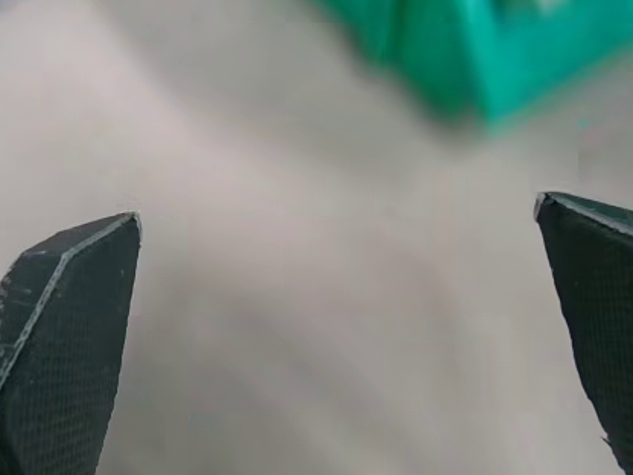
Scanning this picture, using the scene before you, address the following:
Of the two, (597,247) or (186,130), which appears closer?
(597,247)

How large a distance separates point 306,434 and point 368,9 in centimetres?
13.5

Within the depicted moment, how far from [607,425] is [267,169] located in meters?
0.114

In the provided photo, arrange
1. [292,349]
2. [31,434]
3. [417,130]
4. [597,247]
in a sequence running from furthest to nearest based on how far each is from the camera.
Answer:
[417,130], [292,349], [597,247], [31,434]

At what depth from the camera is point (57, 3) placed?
0.216 m

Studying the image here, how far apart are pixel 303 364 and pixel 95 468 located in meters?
0.061

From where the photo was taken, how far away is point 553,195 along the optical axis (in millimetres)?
93

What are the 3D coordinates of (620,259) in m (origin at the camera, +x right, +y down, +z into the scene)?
(0.039, 0.003, 0.079)

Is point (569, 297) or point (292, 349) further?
point (292, 349)

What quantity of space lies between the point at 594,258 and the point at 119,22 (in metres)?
0.186

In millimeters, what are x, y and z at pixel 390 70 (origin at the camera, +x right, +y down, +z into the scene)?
(24, -54, 194)

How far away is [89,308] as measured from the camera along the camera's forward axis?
77 millimetres

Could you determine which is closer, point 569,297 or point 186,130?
point 569,297

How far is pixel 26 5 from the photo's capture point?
0.215m

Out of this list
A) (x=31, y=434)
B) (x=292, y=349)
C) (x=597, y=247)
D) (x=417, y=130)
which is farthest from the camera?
(x=417, y=130)

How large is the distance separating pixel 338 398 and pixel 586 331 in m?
0.056

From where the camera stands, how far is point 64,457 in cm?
6.9

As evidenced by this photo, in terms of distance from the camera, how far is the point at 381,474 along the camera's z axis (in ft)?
0.389

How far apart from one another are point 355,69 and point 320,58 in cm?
1.3

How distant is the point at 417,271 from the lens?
0.492ft

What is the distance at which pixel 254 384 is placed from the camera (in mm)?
127

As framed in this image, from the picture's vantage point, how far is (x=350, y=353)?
136 millimetres

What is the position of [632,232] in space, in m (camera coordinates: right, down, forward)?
(0.039, -0.001, 0.076)
